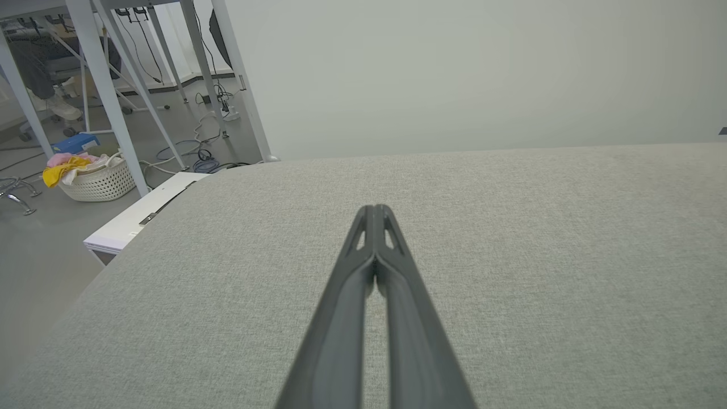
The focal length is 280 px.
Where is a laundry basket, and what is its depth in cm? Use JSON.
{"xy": [96, 175], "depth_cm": 104.2}
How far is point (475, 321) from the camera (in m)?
0.22
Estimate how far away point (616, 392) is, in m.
0.17
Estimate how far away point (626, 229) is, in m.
0.27
